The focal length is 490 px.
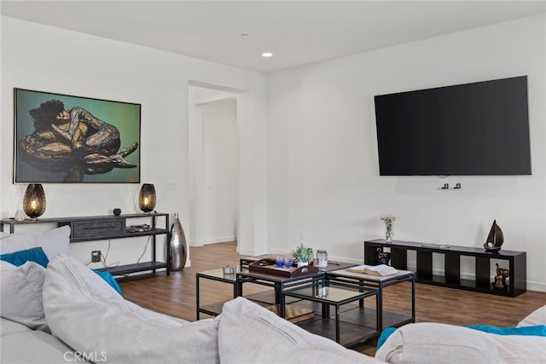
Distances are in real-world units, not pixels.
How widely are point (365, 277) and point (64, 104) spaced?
3724 millimetres

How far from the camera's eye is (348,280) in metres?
3.87

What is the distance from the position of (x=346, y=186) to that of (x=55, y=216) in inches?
140

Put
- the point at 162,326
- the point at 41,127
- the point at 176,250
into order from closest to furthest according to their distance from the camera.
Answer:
the point at 162,326
the point at 41,127
the point at 176,250

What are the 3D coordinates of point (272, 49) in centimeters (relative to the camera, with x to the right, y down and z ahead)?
(-1, -166, 611)

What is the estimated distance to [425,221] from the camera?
572cm

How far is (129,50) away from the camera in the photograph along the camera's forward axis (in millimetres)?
5824

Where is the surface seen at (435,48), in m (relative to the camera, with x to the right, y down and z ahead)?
(1.87, -1.54, 5.64)

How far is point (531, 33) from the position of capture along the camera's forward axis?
16.2 feet

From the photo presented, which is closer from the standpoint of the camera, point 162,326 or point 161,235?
point 162,326

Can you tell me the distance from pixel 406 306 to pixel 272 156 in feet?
11.9

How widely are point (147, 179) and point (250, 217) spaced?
6.54ft

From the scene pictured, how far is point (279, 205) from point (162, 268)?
2.11 metres

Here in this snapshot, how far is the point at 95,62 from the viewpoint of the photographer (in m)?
5.54

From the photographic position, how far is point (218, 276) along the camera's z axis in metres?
3.75

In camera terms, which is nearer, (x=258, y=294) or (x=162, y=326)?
(x=162, y=326)

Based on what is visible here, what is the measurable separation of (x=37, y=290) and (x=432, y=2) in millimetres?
4176

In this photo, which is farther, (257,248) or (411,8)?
(257,248)

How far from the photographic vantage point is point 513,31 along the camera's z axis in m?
5.04

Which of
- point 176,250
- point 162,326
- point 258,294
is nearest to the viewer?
point 162,326

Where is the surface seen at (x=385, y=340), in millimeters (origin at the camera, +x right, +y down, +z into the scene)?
(263, 371, 1146)

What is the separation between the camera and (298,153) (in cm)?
704

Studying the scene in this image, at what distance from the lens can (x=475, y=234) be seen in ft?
17.5
